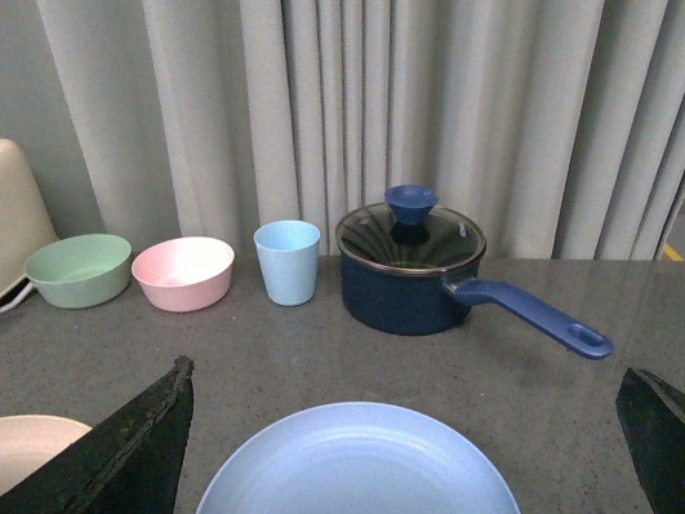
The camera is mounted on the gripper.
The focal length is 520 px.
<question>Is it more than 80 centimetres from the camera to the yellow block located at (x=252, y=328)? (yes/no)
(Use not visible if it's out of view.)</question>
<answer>not visible</answer>
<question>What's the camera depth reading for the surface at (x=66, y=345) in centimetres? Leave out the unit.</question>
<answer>55.3</answer>
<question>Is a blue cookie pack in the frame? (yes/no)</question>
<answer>No</answer>
